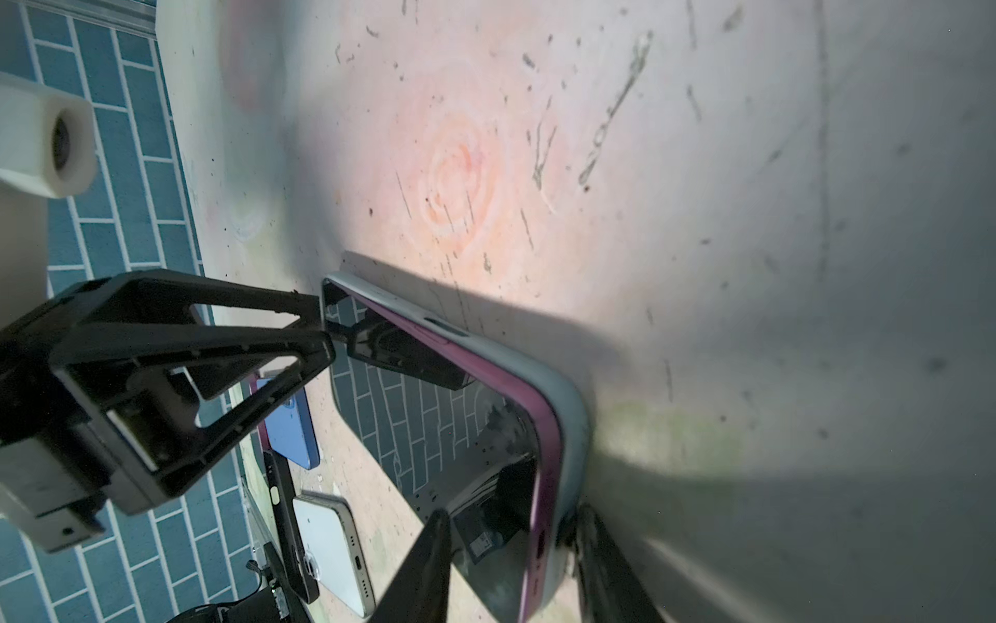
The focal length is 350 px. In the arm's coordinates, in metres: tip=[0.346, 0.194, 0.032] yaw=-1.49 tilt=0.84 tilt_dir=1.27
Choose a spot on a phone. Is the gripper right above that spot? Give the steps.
Phone: at (472, 424)
Spot straight below the gripper: (514, 519)
Error right in the image ≈ -0.022 m
Error up in the image ≈ 0.018 m
Image right, in the arm's axes = (cos(yaw), sin(yaw)) = (cos(-1.49), sin(-1.49)) = (0.081, -0.997)
Image up, in the arm's axes = (-sin(yaw), cos(yaw)) = (0.997, 0.081)
Move = error right × image right + error up × image up = -0.022 × (0.081, -0.997) + 0.018 × (0.997, 0.081) = (0.016, 0.023) m
New position = tip + move = (0.346, 0.194) + (0.016, 0.023) = (0.362, 0.217) m
Length of the move = √(0.016² + 0.023²) = 0.028 m
Lined up (within 0.02 m)? 0.028 ≥ 0.02, so no
